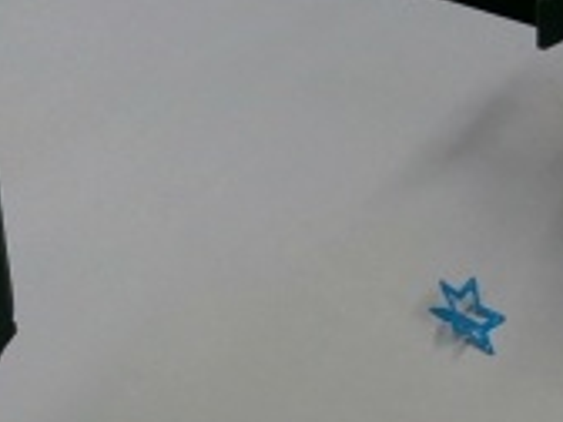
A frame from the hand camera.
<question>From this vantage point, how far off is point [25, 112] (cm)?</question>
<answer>35.8 cm</answer>
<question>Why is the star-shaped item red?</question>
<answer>It's blue, not red.</answer>
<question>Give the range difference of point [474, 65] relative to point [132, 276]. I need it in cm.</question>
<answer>15.2 cm</answer>
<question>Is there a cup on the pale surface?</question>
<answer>No, there is no cup in view.</answer>
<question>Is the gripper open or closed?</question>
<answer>It looks open.</answer>
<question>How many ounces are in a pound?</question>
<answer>16 ounces</answer>
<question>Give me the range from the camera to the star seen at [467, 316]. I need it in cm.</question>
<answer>28.2 cm</answer>
